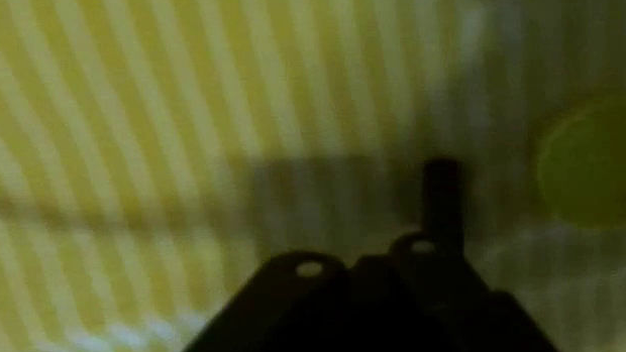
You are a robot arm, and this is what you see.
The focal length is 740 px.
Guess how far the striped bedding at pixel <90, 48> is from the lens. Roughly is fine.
15 cm
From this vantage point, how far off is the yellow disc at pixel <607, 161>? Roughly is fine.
15 cm
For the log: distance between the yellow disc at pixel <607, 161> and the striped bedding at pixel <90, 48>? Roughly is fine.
10 cm
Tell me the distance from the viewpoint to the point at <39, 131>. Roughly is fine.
16 cm
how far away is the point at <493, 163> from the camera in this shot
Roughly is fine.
15 cm
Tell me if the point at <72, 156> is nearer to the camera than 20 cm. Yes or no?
yes
